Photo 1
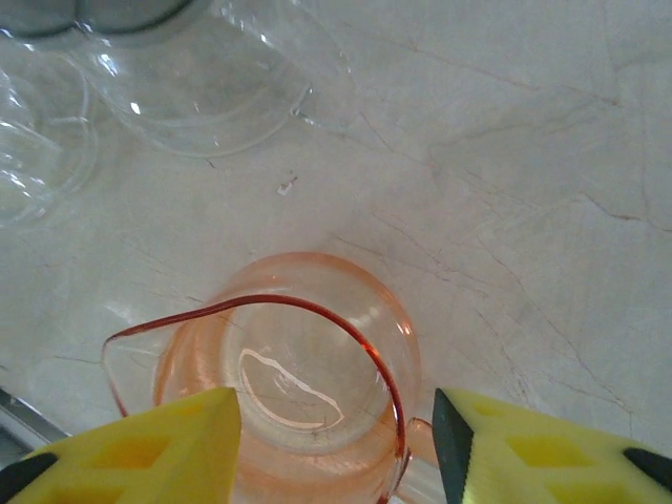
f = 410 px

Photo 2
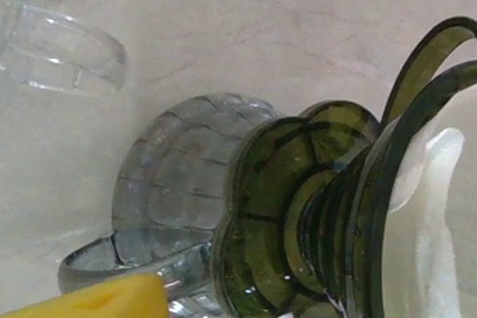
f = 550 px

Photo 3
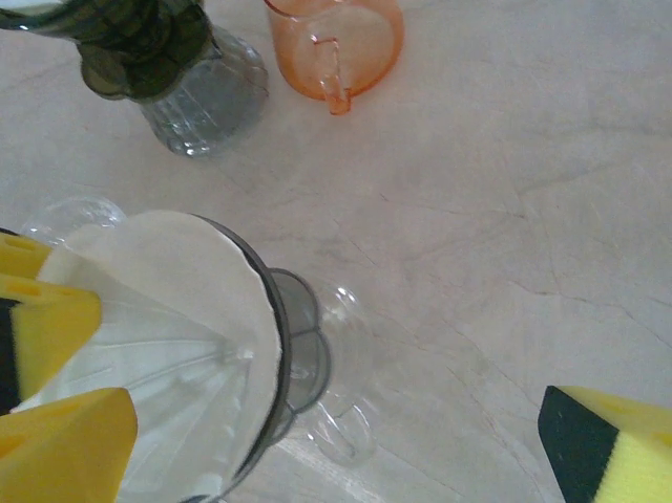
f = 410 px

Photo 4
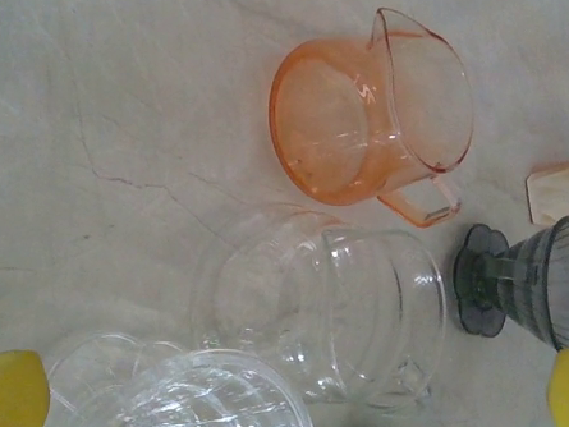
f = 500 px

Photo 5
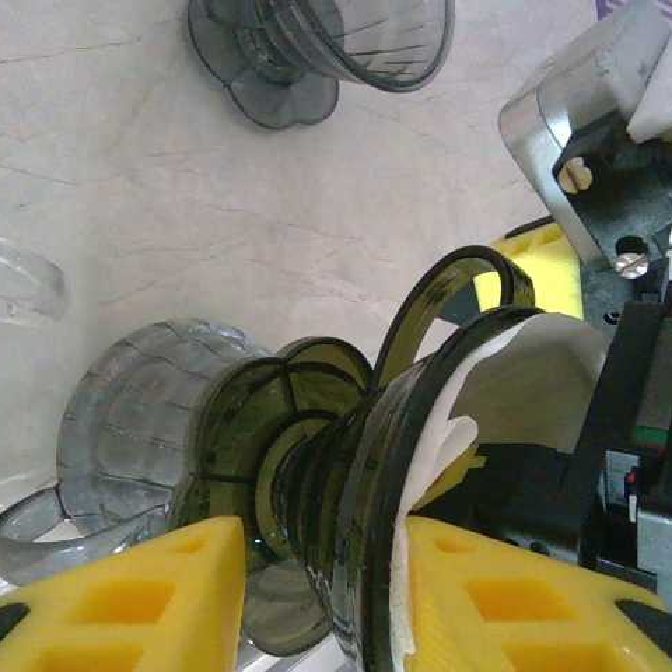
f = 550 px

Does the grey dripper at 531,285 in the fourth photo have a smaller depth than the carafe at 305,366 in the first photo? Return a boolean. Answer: false
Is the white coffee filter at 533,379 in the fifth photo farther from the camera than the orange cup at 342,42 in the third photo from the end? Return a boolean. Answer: false
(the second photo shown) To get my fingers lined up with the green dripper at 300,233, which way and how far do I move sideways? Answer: left by 0.7 centimetres
